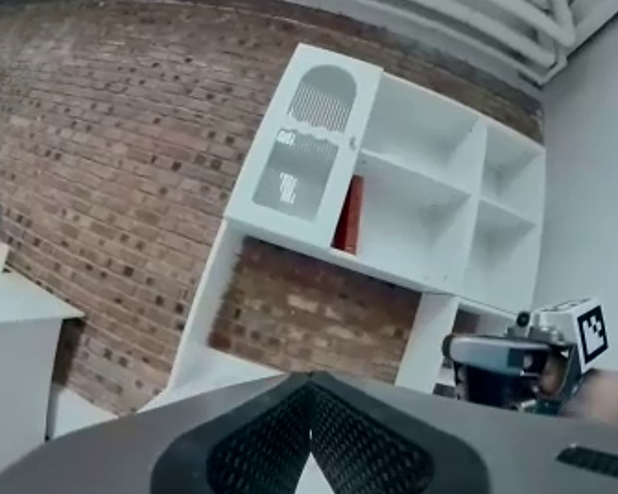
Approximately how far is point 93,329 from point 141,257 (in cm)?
37.9

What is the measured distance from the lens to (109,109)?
1.066 metres

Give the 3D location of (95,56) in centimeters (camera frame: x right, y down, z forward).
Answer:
(-115.2, -102.6, 109.5)

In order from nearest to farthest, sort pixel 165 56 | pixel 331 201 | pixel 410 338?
pixel 331 201
pixel 410 338
pixel 165 56

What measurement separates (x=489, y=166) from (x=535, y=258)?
1.532 feet

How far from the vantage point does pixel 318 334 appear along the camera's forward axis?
3.335ft

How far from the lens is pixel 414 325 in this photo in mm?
960

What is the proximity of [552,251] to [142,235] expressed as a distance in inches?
69.93

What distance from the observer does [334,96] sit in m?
0.808

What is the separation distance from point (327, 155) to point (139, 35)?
132.8 centimetres

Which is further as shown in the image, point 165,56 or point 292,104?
point 165,56

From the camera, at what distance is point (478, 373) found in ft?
0.801

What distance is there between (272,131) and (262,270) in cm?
50.2

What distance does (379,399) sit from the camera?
0.085 metres

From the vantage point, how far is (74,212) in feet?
3.287

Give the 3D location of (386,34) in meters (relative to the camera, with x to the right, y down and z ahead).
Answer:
(0.410, -1.126, 1.226)

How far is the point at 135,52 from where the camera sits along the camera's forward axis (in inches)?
43.75

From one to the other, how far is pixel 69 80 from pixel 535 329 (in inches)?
78.29

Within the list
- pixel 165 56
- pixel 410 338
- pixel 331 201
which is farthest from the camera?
pixel 165 56

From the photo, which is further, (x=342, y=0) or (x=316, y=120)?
(x=342, y=0)

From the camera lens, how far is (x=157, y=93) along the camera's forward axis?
1.091 metres

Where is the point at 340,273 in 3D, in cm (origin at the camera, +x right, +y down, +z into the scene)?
(11.9, 10.2, 104.7)

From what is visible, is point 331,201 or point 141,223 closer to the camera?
point 331,201
